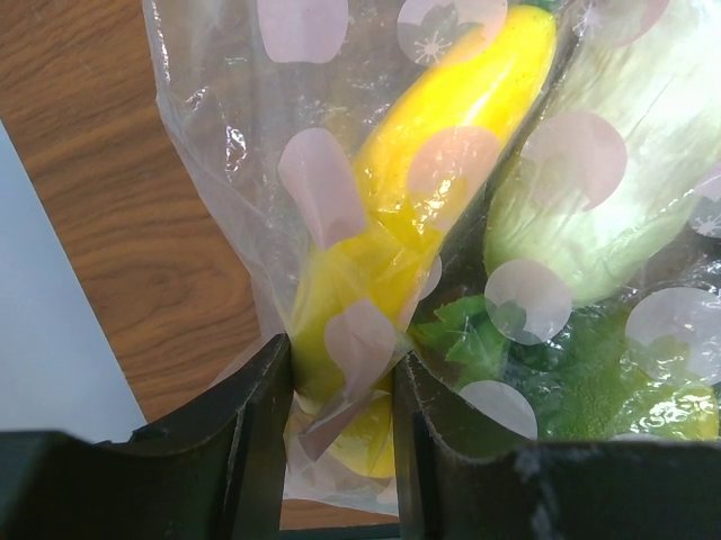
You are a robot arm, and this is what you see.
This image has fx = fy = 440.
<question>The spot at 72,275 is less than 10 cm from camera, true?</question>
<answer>No.</answer>
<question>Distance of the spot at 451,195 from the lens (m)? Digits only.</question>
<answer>0.115</answer>
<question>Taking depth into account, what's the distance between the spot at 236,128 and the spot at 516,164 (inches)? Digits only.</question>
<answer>4.8</answer>
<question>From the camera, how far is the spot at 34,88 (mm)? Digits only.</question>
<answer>200</answer>
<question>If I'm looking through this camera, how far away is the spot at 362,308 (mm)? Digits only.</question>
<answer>119</answer>
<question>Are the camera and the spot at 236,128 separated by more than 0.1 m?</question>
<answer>Yes.</answer>
